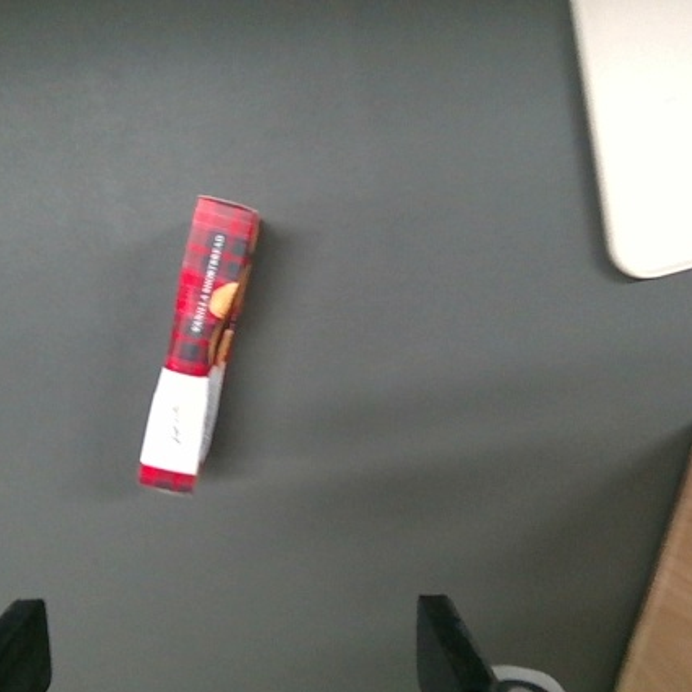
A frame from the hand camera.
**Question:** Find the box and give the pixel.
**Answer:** (202, 342)

